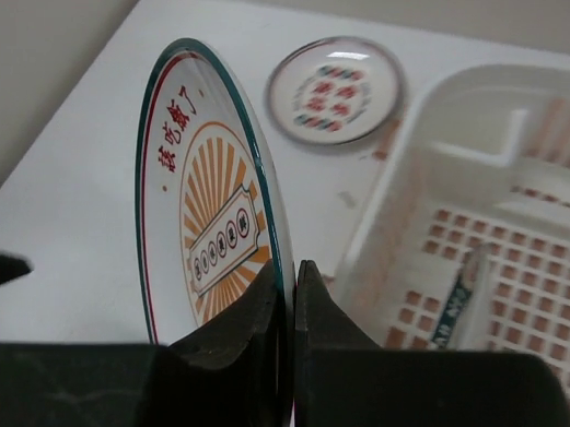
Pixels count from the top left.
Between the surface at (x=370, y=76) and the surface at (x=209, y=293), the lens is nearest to the surface at (x=209, y=293).
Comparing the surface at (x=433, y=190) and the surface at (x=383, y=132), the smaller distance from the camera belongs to the surface at (x=433, y=190).
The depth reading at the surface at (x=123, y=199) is 64.4 cm.
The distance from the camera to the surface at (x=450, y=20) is 61.2 cm.
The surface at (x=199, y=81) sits 18.6 cm from the camera.
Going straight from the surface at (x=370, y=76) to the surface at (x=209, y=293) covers 50.6 cm.
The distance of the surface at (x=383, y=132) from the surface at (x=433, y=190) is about 12.7 cm.
